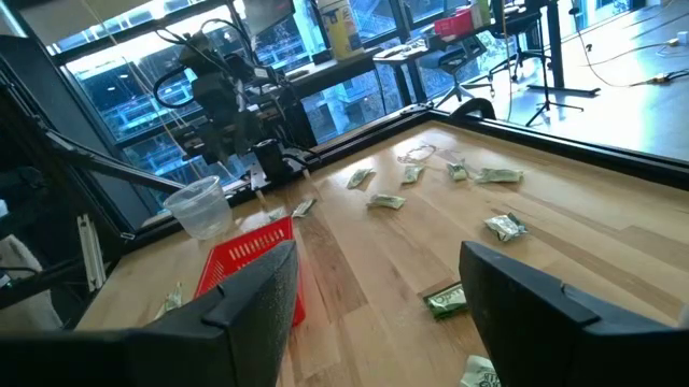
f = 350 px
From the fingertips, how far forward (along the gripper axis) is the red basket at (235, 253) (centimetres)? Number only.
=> 30.0
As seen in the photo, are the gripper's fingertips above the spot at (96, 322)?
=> yes
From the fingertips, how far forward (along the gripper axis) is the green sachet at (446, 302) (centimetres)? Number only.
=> 15.9
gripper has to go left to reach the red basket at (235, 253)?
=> yes
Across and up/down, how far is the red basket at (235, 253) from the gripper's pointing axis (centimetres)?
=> left: 15.9, then down: 17.4
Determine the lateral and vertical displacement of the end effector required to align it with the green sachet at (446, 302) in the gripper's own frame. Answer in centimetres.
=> right: 7.4, then down: 14.2
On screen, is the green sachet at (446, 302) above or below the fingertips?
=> below
